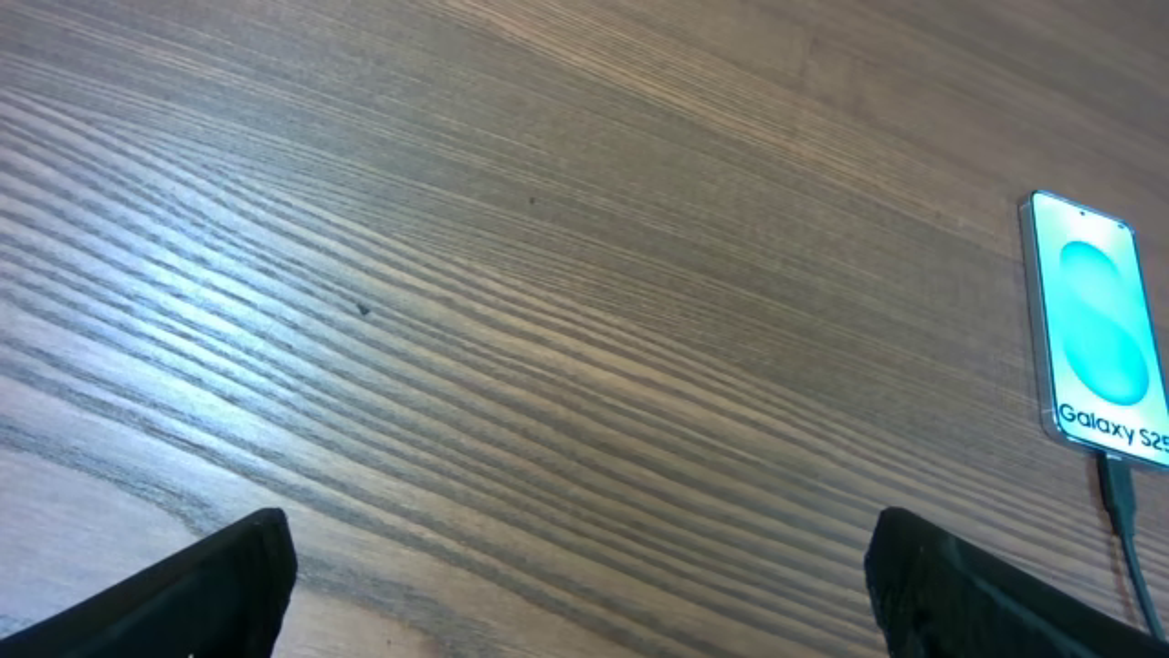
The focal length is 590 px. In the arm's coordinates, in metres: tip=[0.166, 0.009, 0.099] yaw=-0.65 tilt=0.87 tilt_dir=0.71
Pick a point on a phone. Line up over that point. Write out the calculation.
Phone: pixel (1098, 364)
Going straight down, the gripper lands at: (497, 555)
Gap right in the picture ≈ 0.292 m
Gap up in the picture ≈ 0.093 m
Picture right, in the arm's axes = (cos(yaw), sin(yaw)) = (cos(-0.65), sin(-0.65)) = (0.796, -0.605)
Picture up, in the arm's axes = (-sin(yaw), cos(yaw)) = (0.605, 0.796)
Move = gap right · picture right + gap up · picture up = 0.292 · (0.796, -0.605) + 0.093 · (0.605, 0.796) = (0.289, -0.103) m
Goal = tip + move = (0.166, 0.009) + (0.289, -0.103) = (0.455, -0.094) m
Distance to move = √(0.289² + (-0.103)²) = 0.307 m
Lined up already (within 0.02 m)? 0.307 ≥ 0.02, so no
